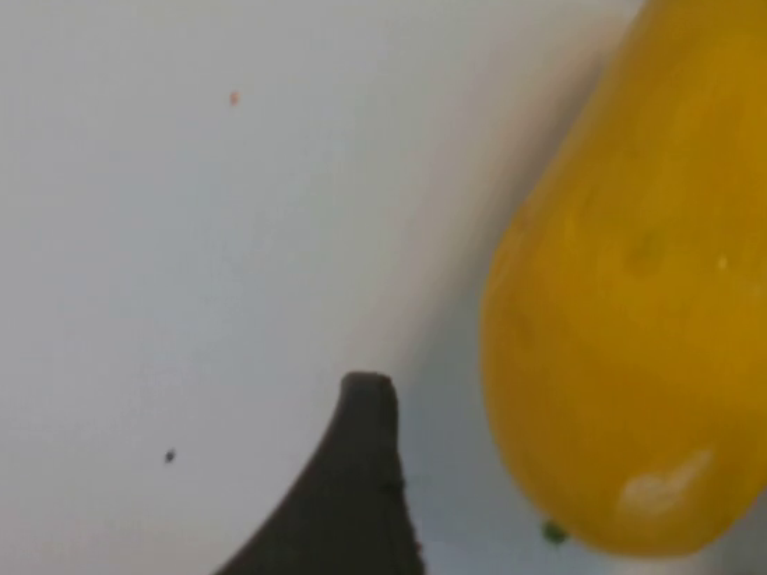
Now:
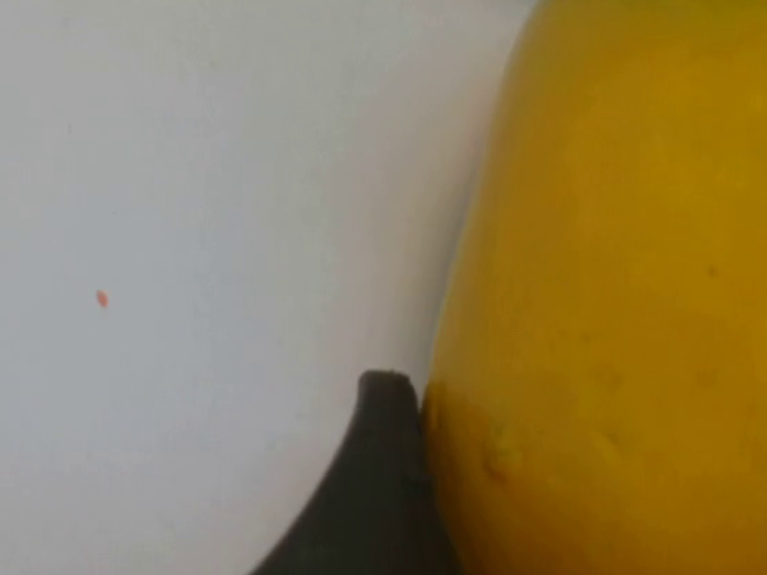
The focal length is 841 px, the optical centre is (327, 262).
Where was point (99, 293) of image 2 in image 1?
[233, 94]
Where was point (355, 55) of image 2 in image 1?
out of view
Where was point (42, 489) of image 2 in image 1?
[142, 234]
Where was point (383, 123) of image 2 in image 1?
[481, 17]
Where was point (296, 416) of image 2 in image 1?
[360, 212]
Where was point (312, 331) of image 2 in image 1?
[389, 153]
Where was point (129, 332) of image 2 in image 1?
[246, 129]
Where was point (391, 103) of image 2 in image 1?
[490, 5]
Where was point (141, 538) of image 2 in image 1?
[215, 281]
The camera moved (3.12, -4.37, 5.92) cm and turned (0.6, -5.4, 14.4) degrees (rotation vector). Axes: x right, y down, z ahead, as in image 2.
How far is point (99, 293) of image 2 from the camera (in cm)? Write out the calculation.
Match in image 1: (233, 94)
Lens distortion: small
Corrected for the turn = (233, 94) rotated by (-0.6, 5.4, -14.4) degrees = (275, 123)
Disparity in x = 275 - 99 = 176 px
Pixels from centre = 275 - 327 = -52 px
Depth = (focal length * move right - pixels from centre * move ahead) / disparity = (841 * 3.12 - (-52) * 5.92) / 176 = (2623.92 - (-307.84)) / 176 = 2931.76 / 176 = 16.7 cm
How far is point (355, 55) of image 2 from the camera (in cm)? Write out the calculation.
Match in image 1: out of view, so can't triangulate
Depth: about 14.6 cm
